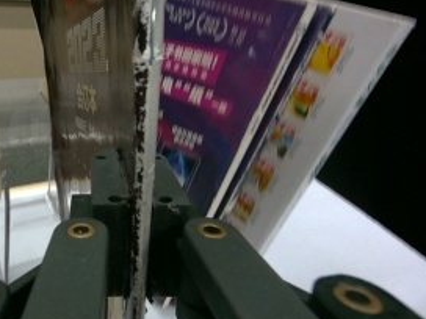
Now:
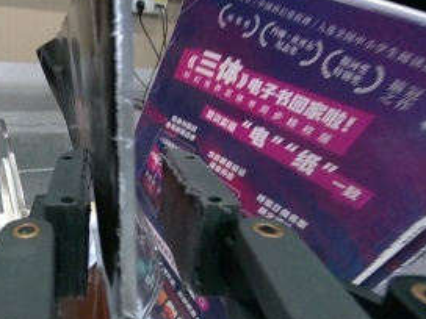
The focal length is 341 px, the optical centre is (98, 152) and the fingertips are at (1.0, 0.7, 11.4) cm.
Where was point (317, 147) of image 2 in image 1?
[200, 84]
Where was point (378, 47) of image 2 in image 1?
[222, 5]
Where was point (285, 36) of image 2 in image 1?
[174, 10]
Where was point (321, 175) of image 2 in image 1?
[205, 103]
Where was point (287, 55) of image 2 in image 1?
[176, 23]
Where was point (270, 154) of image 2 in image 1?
[175, 97]
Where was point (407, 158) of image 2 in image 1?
[246, 73]
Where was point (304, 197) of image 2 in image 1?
[198, 120]
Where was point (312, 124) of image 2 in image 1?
[196, 68]
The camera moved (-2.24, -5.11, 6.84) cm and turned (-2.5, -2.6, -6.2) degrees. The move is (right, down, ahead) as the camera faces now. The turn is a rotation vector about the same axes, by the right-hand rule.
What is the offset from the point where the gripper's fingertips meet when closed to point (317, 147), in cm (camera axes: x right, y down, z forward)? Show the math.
Same point in image 1: (200, 84)
Lens distortion: small
Without the rotation = (200, 84) rotated by (2.5, 2.6, 6.2) degrees = (226, 80)
Disparity in x = 226 - 317 = -91 px
Pixels from centre = 226 - 98 = 128 px
Depth = (focal length × move right - pixels from centre × move ahead) / disparity = (341 × (-2.24) - 128 × 6.84) / (-91) = (-763.84 - 875.52) / (-91) = -1639.36 / (-91) = 18.0 cm
Right of the camera ≈ 11.7 cm
Down from the camera ≈ -0.2 cm
From the fingertips = (right, down, depth) - fingertips = (11.7, -0.2, 18.0) - (1.0, 0.7, 11.4) = (10.7, -0.9, 6.6) cm
If I closed now, would that point be between the fingertips? no
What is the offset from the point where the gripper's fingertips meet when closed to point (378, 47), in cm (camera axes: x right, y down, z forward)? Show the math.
Same point in image 1: (222, 5)
Lens distortion: small
Without the rotation = (222, 5) rotated by (2.5, 2.6, 6.2) degrees = (259, 0)
Disparity in x = 259 - 378 = -119 px
Pixels from centre = 259 - 98 = 161 px
Depth = (focal length × move right - pixels from centre × move ahead) / disparity = (341 × (-2.24) - 161 × 6.84) / (-119) = (-763.84 - 1101.24) / (-119) = -1865.08 / (-119) = 15.7 cm
Right of the camera ≈ 13.1 cm
Down from the camera ≈ -4.8 cm
From the fingertips = (right, down, depth) - fingertips = (13.1, -4.8, 15.7) - (1.0, 0.7, 11.4) = (12.1, -5.5, 4.3) cm
If I closed now, would that point be between the fingertips? no
